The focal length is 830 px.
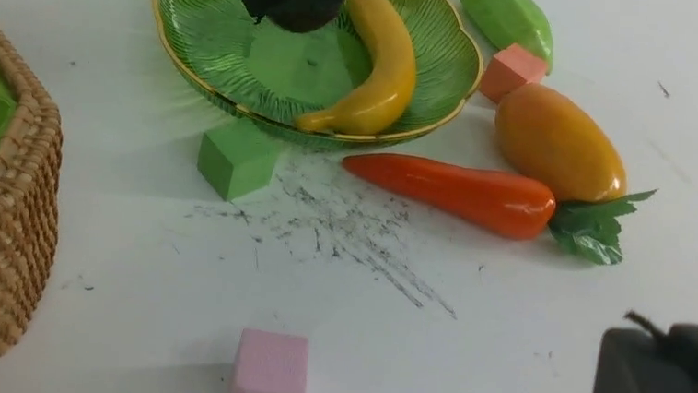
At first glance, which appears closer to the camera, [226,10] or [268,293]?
[268,293]

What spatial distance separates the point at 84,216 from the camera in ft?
1.560

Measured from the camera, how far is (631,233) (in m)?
0.586

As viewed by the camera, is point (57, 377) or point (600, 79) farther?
point (600, 79)

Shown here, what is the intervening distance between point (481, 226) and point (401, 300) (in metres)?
0.091

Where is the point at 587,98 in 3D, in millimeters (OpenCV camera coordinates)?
(195, -81, 685)

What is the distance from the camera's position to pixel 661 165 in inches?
25.53

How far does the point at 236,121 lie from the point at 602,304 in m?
0.259

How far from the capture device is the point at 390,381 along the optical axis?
0.458 m

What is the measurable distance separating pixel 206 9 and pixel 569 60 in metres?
0.312

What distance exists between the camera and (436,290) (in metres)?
0.508

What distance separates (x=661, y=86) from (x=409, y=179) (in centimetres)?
31.3

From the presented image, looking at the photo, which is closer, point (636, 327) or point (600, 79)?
point (636, 327)

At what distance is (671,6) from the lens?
0.840m

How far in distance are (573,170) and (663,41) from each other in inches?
12.06

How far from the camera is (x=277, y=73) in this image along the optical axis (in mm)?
615

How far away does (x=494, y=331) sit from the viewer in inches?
19.71

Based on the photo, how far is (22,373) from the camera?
403mm

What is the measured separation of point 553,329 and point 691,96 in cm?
32.6

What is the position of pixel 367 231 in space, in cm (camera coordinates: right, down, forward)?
(1.2, 2.2, 52.5)

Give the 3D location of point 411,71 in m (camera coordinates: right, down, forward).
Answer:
(0.044, -0.089, 0.594)
